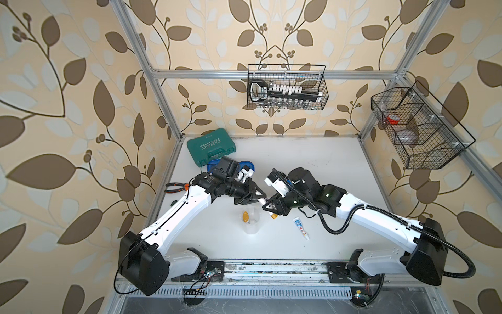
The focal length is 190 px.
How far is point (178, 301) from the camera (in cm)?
70.1
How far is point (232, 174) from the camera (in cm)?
63.8
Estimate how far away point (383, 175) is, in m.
1.08
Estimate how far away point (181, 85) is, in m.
1.01
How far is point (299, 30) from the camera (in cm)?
81.1
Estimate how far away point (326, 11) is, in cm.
75.3
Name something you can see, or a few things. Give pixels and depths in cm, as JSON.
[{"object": "black socket wrench set", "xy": [269, 92], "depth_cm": 86.4}, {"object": "red tape roll", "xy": [393, 118], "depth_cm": 82.6}, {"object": "aluminium frame", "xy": [156, 77], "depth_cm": 95.5}, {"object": "green plastic tool case", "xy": [201, 150], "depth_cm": 110.9}]
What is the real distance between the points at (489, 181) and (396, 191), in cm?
44.3
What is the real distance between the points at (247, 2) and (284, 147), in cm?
76.9
